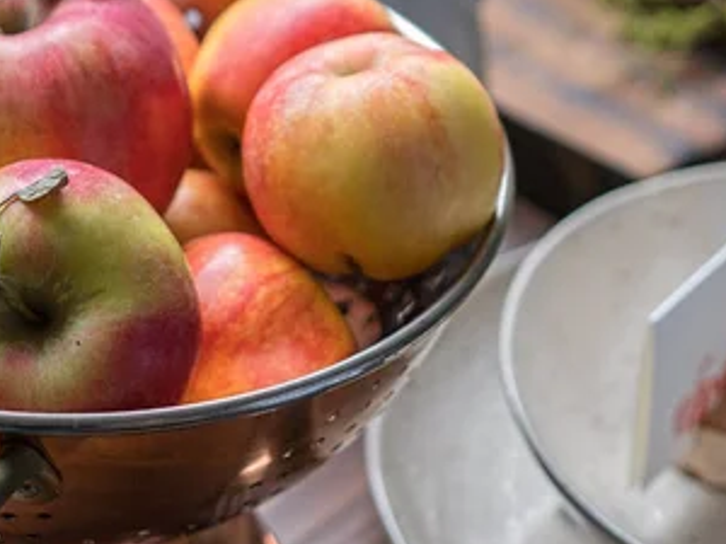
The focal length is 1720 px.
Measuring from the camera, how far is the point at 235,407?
0.35 metres

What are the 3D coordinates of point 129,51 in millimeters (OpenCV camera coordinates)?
(-57, -54, 417)

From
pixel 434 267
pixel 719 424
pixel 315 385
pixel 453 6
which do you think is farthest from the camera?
pixel 453 6

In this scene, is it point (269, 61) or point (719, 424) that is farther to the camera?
point (719, 424)

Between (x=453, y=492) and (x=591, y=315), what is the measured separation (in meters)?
0.10

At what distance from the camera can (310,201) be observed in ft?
1.39

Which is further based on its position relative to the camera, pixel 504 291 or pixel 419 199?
pixel 504 291

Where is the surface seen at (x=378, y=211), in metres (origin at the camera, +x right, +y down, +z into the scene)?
(0.00, -0.01, 0.42)

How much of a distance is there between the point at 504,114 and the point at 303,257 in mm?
303

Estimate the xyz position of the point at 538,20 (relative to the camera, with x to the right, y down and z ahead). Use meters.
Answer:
(0.08, -0.12, 0.81)

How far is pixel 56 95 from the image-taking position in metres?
0.41

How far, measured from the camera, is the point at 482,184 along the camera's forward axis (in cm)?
43

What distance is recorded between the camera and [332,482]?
0.55m

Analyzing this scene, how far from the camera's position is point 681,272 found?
63 centimetres

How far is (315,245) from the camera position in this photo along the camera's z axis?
0.43m

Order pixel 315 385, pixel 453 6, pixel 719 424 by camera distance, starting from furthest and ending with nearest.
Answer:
pixel 453 6 → pixel 719 424 → pixel 315 385

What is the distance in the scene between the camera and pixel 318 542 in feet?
1.72

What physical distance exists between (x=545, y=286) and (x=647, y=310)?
47 millimetres

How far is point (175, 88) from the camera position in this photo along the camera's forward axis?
16.9 inches

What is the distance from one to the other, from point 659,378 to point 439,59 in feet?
0.40

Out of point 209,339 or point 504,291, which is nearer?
point 209,339

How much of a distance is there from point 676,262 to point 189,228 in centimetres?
23

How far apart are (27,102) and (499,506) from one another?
213 millimetres
